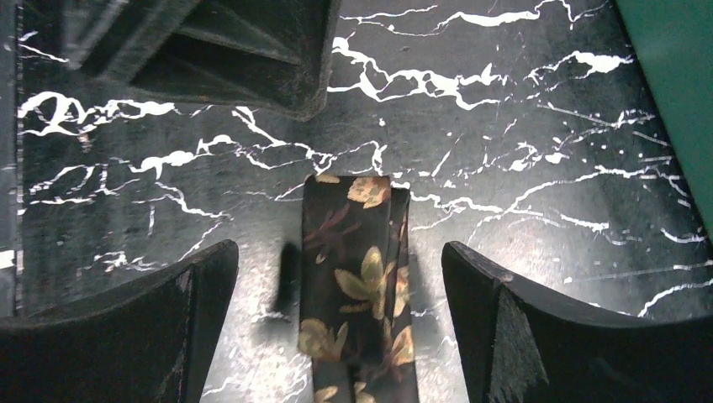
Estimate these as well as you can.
sensor-to-surface at (125, 245) distance - 20 centimeters
the surface at (662, 164) camera range - 21 centimeters
Distance (the surface at (259, 96), the surface at (662, 164)) - 23 centimeters
range to the surface at (33, 138) - 21 centimeters
the surface at (216, 152) observed depth - 21 centimeters
camera range gap the surface at (287, 303) over the surface at (259, 96) - 7 centimeters
lens-to-surface at (213, 306) distance - 12 centimeters
